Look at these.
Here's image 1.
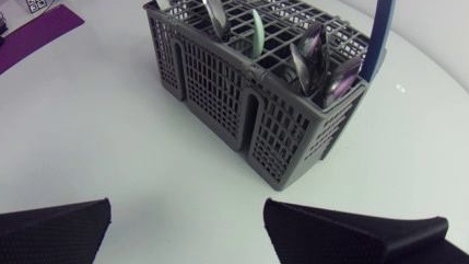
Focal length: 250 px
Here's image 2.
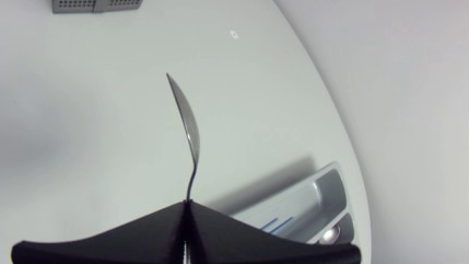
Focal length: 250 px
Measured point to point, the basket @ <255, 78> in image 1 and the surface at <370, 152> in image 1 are 20.1 centimeters apart.
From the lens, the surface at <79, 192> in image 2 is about 21.7 centimeters away.
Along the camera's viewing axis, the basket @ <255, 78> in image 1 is 17.5 centimeters out.
